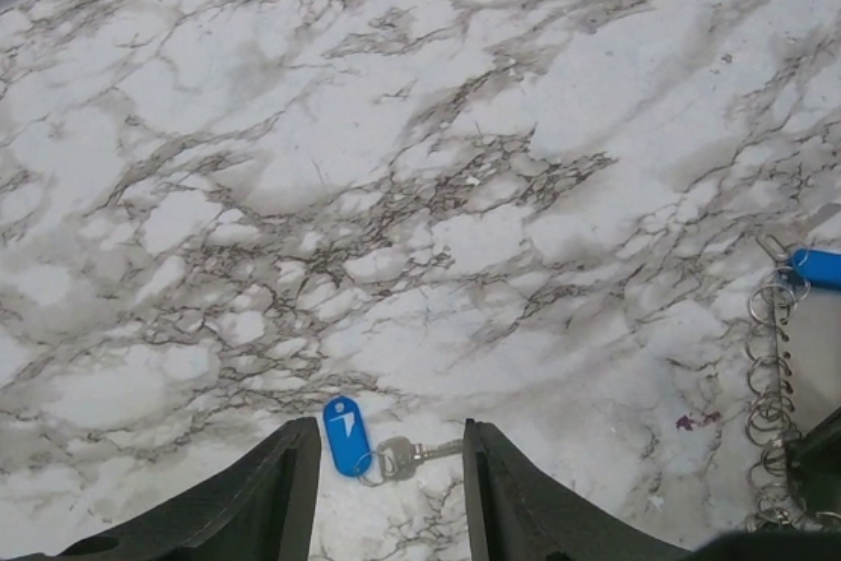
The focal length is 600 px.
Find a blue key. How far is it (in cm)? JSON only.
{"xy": [343, 414], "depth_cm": 35.1}
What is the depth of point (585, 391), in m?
0.340
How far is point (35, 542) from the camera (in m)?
0.359
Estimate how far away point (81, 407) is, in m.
0.378
